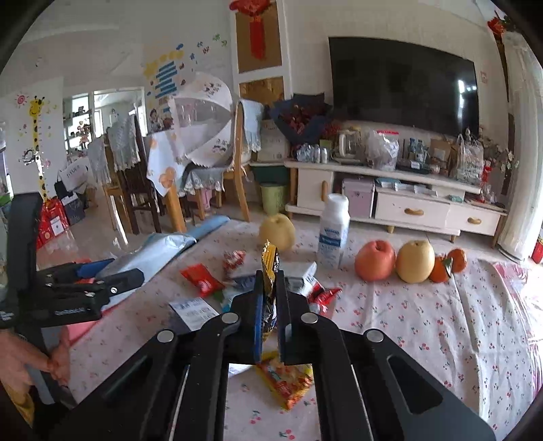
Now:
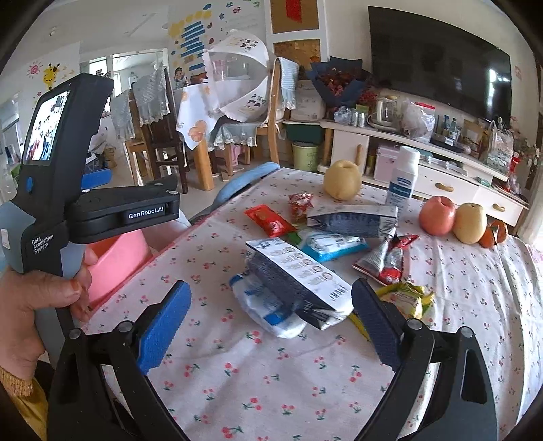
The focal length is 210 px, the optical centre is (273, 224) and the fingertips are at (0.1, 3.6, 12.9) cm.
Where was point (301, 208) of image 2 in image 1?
[231, 266]
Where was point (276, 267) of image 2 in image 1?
[184, 327]
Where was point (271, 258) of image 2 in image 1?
[184, 319]
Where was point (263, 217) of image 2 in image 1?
[195, 277]
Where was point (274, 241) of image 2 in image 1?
[193, 302]
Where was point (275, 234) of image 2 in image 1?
[203, 293]
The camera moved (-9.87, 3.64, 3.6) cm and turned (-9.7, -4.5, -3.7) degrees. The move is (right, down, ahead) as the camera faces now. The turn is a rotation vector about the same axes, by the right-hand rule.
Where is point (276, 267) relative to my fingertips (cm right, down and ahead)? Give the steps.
Same point in image 1: (184, 327)
Lens distortion: too large to triangulate
Depth ≈ 20.8 cm
Right of the camera = (x - centre x) * depth / focal length = (276 - 273) * 20.8 / 210 = 0.3 cm
Down from the camera = (y - centre y) * depth / focal length = (267 - 224) * 20.8 / 210 = 4.3 cm
Offset = (right, down, depth) - fingertips = (0.3, 4.3, 20.8) - (0.1, 3.6, 12.9) = (0.2, 0.7, 7.9) cm
Between the fingers? no
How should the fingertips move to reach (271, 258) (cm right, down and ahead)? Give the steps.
Same point in image 1: (184, 319)
Lens distortion: too large to triangulate
Depth ≈ 21.9 cm
Right of the camera = (x - centre x) * depth / focal length = (271 - 273) * 21.9 / 210 = -0.2 cm
Down from the camera = (y - centre y) * depth / focal length = (258 - 224) * 21.9 / 210 = 3.5 cm
Offset = (right, down, depth) - fingertips = (-0.2, 3.5, 21.9) - (0.1, 3.6, 12.9) = (-0.3, -0.1, 9.0) cm
Between the fingers? no
